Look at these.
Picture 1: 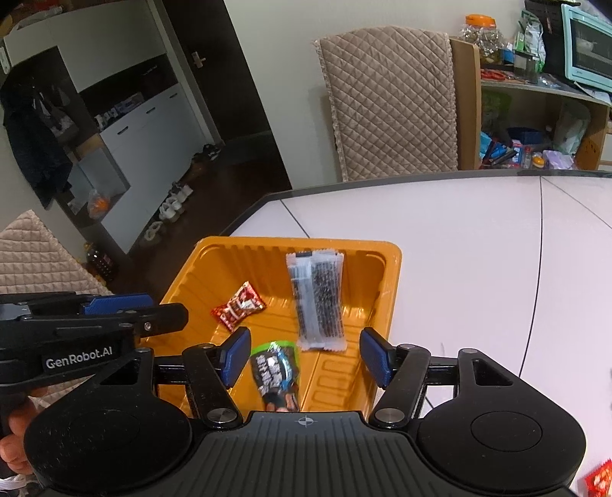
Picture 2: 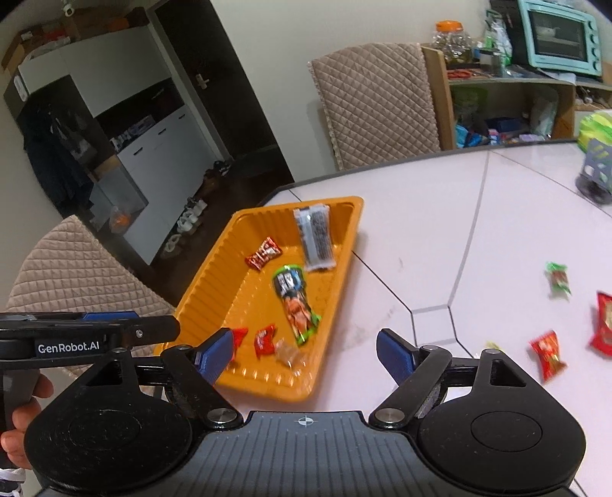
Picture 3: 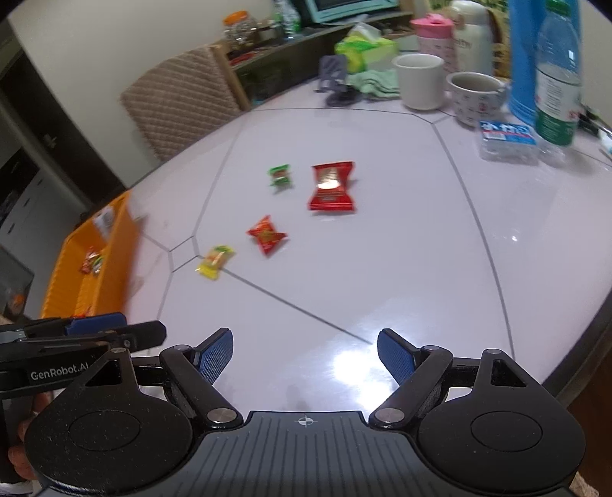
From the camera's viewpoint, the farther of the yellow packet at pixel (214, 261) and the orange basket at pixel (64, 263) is the orange basket.
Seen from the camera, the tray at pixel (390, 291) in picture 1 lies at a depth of 20 cm.
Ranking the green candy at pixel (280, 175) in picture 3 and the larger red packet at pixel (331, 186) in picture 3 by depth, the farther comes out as the green candy.
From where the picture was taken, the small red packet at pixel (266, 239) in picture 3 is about 32 cm away.
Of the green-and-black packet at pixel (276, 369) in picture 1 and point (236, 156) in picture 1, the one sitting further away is point (236, 156) in picture 1.
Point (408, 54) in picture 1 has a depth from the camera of 68 cm.
